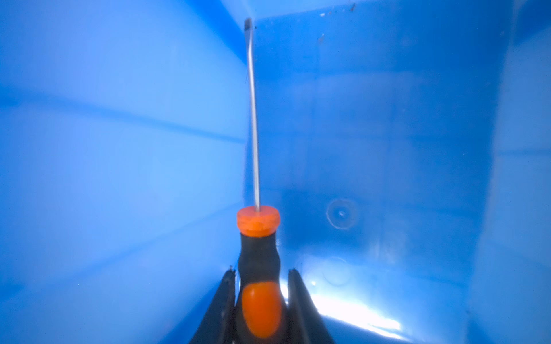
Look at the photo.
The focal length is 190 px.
**Question:** Compute the depth of the screwdriver seen at (261, 310) in camera coordinates. Measure in inches.
**Answer:** 2.6 in

